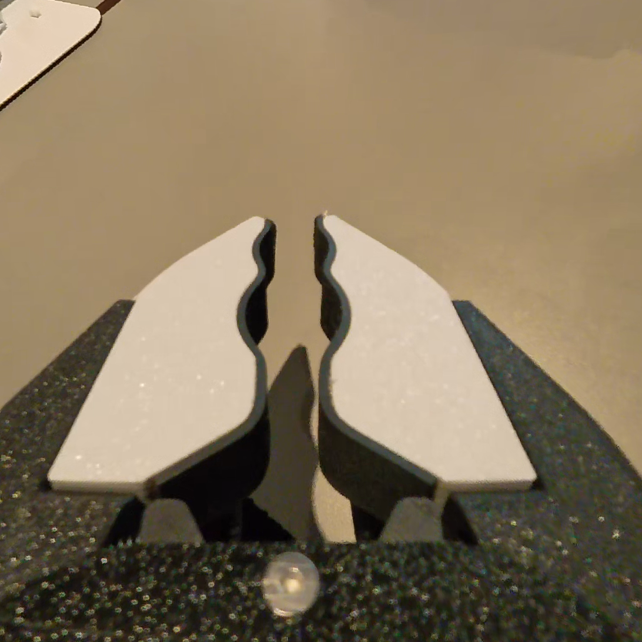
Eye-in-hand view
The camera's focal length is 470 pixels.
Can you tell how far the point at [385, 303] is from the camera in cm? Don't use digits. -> Ten centimetres.
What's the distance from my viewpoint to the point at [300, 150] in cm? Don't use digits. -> Twenty-four centimetres.
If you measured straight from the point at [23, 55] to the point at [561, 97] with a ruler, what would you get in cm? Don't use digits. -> Thirty-nine centimetres.
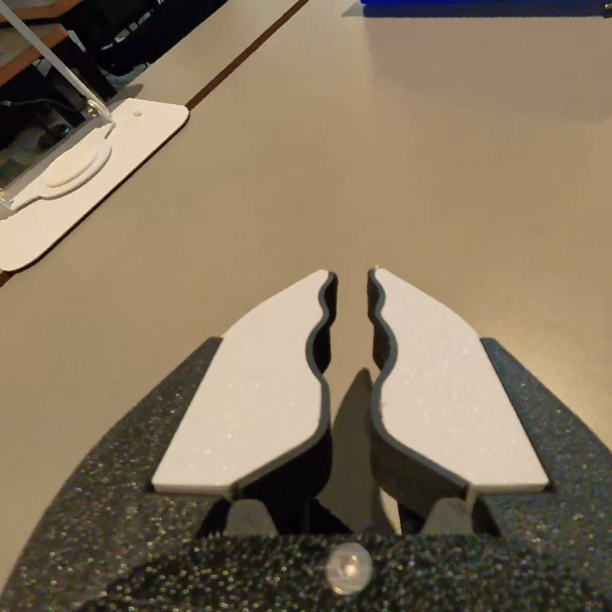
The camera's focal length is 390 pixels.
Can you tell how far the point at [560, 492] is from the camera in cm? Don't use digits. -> Six centimetres.
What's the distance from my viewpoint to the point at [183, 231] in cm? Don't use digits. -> Thirty centimetres.
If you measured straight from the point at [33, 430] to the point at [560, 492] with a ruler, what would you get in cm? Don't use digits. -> Twenty-eight centimetres.
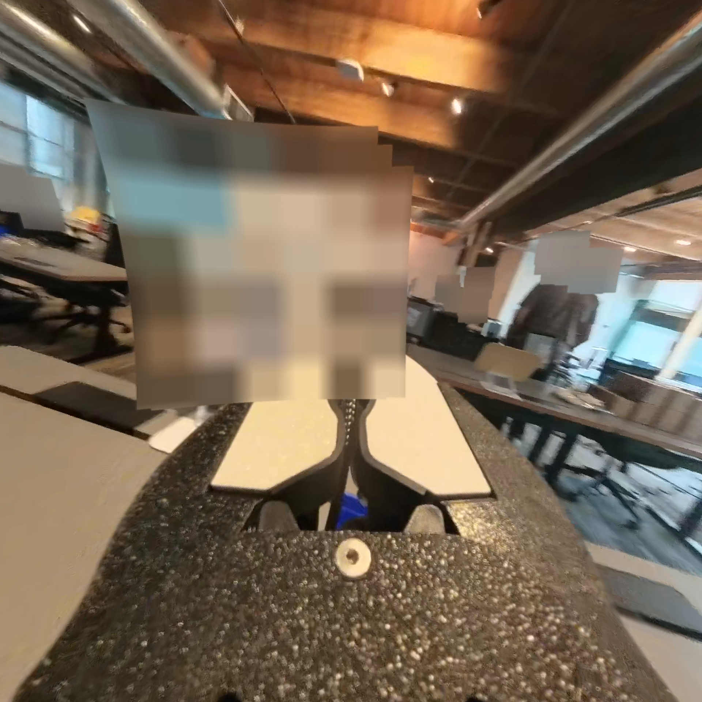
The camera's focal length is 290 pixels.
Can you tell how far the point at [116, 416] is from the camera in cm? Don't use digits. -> Sixty-five centimetres.
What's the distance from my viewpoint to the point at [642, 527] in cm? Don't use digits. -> Two hundred eighteen centimetres.
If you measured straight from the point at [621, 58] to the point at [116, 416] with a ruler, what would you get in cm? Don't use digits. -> Four hundred nineteen centimetres.
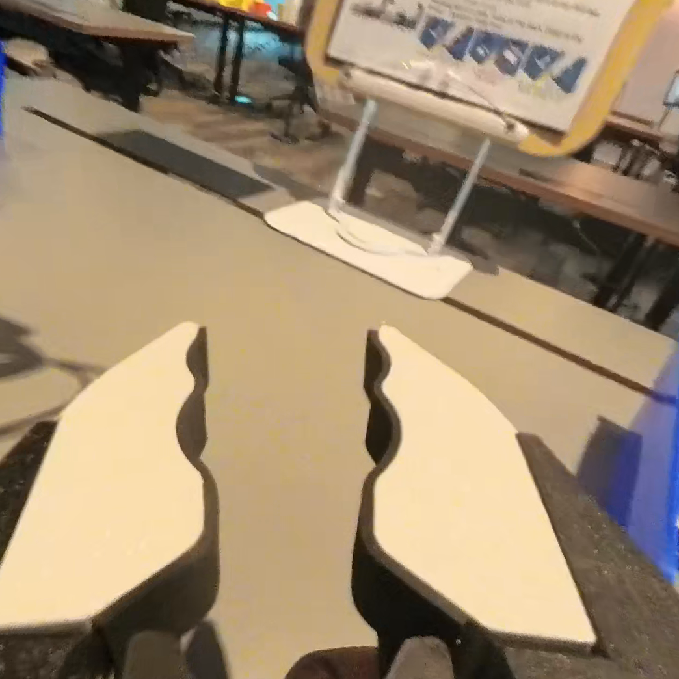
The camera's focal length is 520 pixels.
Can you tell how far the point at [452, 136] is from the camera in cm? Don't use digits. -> Two hundred one centimetres.
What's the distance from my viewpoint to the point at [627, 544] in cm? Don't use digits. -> Seven centimetres.
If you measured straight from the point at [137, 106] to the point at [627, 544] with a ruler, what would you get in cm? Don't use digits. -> Three hundred two centimetres.
